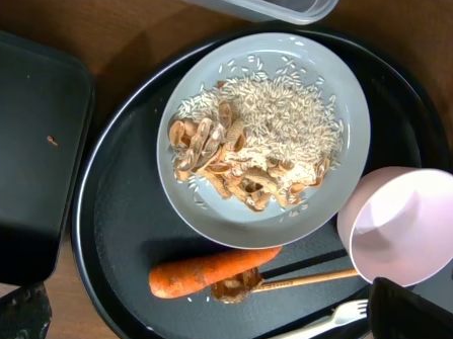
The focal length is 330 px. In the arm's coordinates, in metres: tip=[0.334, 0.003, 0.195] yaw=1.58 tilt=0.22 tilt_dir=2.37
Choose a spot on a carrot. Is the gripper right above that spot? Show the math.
Carrot: at (180, 277)
Spot straight below the gripper: (175, 153)
Error right in the picture ≈ 0.001 m
Error up in the picture ≈ -0.111 m
Picture right, in the arm's axes = (cos(yaw), sin(yaw)) = (cos(1.58), sin(1.58)) = (-0.009, 1.000)
Picture up, in the arm's axes = (-sin(yaw), cos(yaw)) = (-1.000, -0.009)
Move = error right * picture right + error up * picture up = 0.001 * (-0.009, 1.000) + (-0.111) * (-1.000, -0.009) = (0.111, 0.002) m
Goal = tip + move = (0.334, 0.003) + (0.111, 0.002) = (0.445, 0.005) m
Distance to move = sqrt(0.111^2 + 0.002^2) = 0.111 m
Lined up (within 0.02 m)? 0.111 >= 0.02, so no
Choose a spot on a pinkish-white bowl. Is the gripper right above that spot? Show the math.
Pinkish-white bowl: at (405, 214)
Spot straight below the gripper: (175, 153)
Error right in the picture ≈ 0.239 m
Error up in the picture ≈ -0.074 m
Picture right, in the arm's axes = (cos(yaw), sin(yaw)) = (cos(1.58), sin(1.58)) = (-0.009, 1.000)
Picture up, in the arm's axes = (-sin(yaw), cos(yaw)) = (-1.000, -0.009)
Move = error right * picture right + error up * picture up = 0.239 * (-0.009, 1.000) + (-0.074) * (-1.000, -0.009) = (0.072, 0.240) m
Goal = tip + move = (0.334, 0.003) + (0.072, 0.240) = (0.406, 0.243) m
Distance to move = sqrt(0.072^2 + 0.240^2) = 0.251 m
Lined up (within 0.02 m)? 0.251 >= 0.02, so no
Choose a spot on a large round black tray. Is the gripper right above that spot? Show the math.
Large round black tray: at (133, 235)
Spot straight below the gripper: (175, 153)
Error right in the picture ≈ -0.041 m
Error up in the picture ≈ -0.080 m
Picture right, in the arm's axes = (cos(yaw), sin(yaw)) = (cos(1.58), sin(1.58)) = (-0.009, 1.000)
Picture up, in the arm's axes = (-sin(yaw), cos(yaw)) = (-1.000, -0.009)
Move = error right * picture right + error up * picture up = -0.041 * (-0.009, 1.000) + (-0.080) * (-1.000, -0.009) = (0.080, -0.040) m
Goal = tip + move = (0.334, 0.003) + (0.080, -0.040) = (0.414, -0.037) m
Distance to move = sqrt(0.080^2 + (-0.040)^2) = 0.089 m
Lined up (within 0.02 m)? 0.089 >= 0.02, so no
